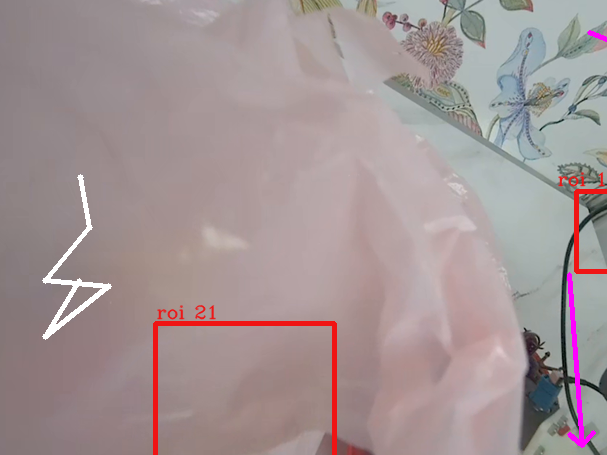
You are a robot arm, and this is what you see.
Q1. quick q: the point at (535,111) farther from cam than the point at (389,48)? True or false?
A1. True.

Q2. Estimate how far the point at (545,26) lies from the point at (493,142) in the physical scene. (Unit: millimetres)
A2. 189 mm.

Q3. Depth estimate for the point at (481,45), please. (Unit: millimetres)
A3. 591 mm.

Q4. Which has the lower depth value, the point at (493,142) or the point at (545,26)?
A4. The point at (545,26).

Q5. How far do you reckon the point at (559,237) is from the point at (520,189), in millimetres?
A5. 90 mm.

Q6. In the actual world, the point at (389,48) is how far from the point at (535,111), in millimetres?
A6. 259 mm.

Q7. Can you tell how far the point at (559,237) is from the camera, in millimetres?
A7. 650 mm.

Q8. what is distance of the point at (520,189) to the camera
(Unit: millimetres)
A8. 646 mm.

